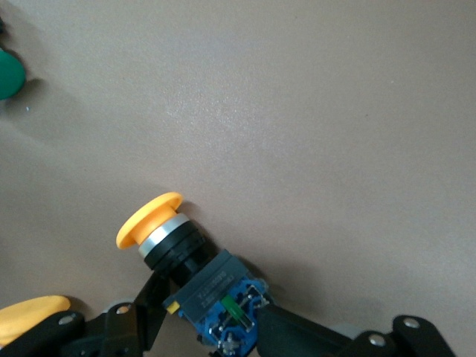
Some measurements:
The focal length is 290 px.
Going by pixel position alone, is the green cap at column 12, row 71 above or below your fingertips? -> Above
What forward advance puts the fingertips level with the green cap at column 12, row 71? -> Around 0.013 metres
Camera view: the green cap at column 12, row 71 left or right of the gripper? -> Left
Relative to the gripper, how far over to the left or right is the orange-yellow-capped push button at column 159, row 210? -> Left 0.029 metres
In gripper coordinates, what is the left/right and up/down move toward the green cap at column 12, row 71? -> Left 0.118 metres and up 0.121 metres
